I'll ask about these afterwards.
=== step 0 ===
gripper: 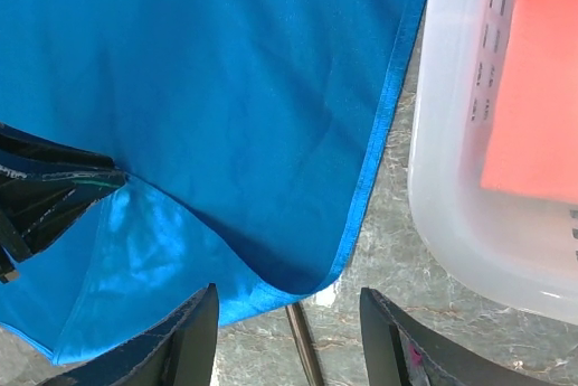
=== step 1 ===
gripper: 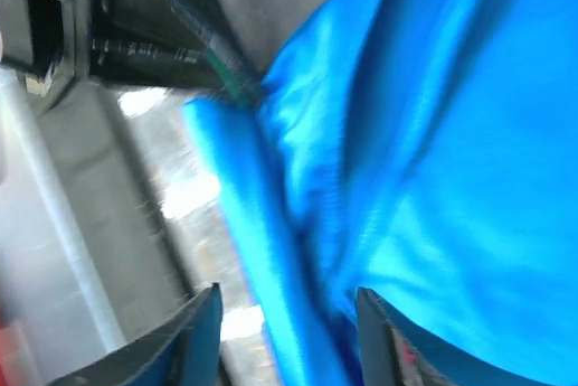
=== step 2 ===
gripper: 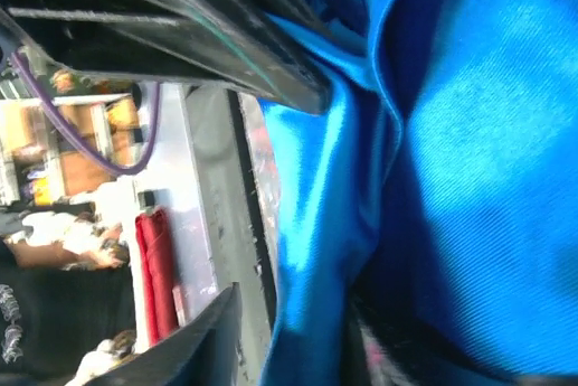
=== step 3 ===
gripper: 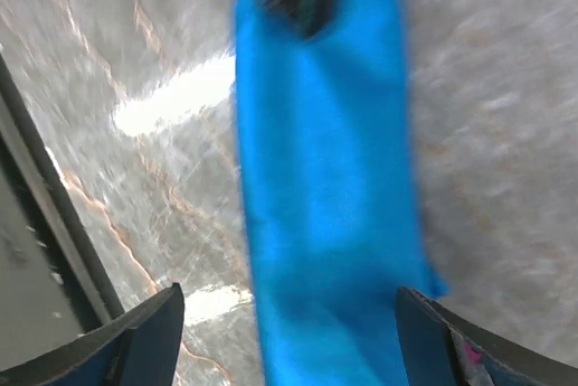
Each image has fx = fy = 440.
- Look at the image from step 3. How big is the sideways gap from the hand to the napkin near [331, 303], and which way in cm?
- 1.6 centimetres to the right
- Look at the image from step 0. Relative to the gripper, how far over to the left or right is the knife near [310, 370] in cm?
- 1.4 centimetres to the right
